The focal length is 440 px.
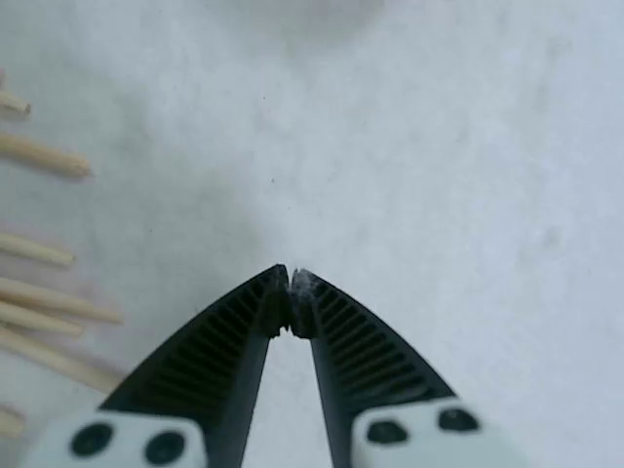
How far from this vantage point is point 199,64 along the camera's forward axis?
0.131m

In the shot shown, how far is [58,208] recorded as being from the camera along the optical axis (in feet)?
0.415

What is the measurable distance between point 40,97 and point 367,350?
111 millimetres

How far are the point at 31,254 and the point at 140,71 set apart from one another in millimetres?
60

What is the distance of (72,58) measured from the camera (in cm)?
12.5

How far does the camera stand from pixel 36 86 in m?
0.123

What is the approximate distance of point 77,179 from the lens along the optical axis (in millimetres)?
127

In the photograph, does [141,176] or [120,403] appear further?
[141,176]

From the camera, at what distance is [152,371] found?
92mm

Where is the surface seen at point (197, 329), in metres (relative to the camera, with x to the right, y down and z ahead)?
(-0.026, 0.024, 0.104)

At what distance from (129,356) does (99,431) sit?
2.35 inches

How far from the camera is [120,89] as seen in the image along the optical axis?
127 mm

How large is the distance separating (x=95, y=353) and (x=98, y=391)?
0.46 inches

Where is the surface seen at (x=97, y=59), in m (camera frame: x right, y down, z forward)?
(-0.059, -0.047, 0.126)

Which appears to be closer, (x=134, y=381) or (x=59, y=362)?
(x=134, y=381)

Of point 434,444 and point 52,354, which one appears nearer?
point 434,444

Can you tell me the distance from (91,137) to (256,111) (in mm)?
48

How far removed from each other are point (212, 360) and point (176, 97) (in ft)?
0.253

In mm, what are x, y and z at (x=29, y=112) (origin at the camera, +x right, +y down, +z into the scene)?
(-77, -32, 123)

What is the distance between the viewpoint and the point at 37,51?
12.3 centimetres

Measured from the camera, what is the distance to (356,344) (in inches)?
3.95
